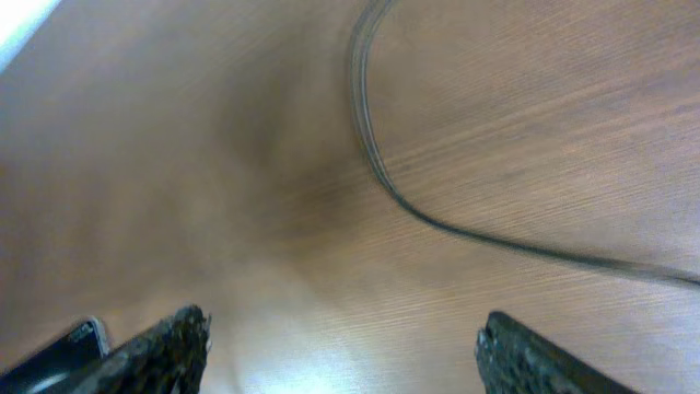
From the look of it, pixel (x=668, y=343) is 0.172 m from the camera.
The real-world distance between pixel (x=564, y=343) and pixel (x=538, y=203) is approximately 0.077 m.
Pixel (x=270, y=308) is at a depth of 0.288 m.
Pixel (x=668, y=343) lies at a distance from pixel (x=22, y=332) of about 0.705 m.
The z-distance from the camera to pixel (x=564, y=343) is 0.192 m.
